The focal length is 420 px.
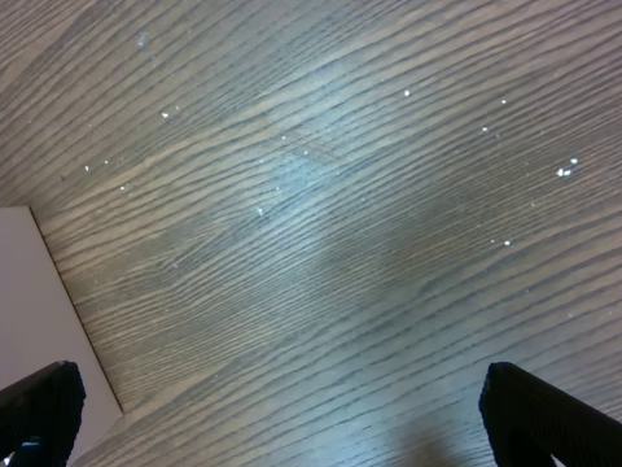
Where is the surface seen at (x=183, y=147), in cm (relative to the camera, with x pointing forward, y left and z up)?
(29.9, 9.3, 6.3)

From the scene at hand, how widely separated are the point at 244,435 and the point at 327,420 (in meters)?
0.066

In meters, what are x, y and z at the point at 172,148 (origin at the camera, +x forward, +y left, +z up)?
(0.300, 0.101, 0.062)

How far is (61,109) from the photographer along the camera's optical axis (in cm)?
30.6

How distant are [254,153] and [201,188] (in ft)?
0.154

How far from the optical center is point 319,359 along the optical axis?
30.7 cm

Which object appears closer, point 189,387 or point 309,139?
point 309,139

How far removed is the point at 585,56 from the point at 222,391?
33.0 centimetres

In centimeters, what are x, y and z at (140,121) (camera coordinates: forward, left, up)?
(30.0, 12.6, 8.3)

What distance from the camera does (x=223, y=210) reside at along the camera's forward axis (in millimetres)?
301

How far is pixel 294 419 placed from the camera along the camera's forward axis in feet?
1.031

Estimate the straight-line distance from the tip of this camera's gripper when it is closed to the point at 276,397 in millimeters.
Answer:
237

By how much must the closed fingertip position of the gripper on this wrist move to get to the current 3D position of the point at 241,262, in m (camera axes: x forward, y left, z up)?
(0.210, 0.043, 0.013)

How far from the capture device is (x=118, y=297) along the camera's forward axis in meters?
0.319

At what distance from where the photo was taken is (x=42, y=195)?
31.6 centimetres

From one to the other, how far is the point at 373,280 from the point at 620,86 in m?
0.189

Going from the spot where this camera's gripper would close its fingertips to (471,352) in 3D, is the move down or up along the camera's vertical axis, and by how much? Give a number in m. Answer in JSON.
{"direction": "down", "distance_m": 0.046}

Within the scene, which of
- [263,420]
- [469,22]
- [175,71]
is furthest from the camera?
[263,420]

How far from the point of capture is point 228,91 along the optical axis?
29.1cm

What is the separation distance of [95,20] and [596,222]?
36.9 centimetres

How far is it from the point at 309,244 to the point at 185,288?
3.93 inches

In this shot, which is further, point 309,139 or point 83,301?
point 83,301

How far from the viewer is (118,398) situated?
1.081 feet

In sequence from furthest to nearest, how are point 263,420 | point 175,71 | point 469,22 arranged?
point 263,420 → point 175,71 → point 469,22

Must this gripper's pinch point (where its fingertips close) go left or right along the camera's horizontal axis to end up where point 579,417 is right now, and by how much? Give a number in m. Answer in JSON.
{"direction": "right", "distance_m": 0.051}

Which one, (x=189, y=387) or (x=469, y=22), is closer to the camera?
(x=469, y=22)

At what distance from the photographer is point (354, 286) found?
298 millimetres
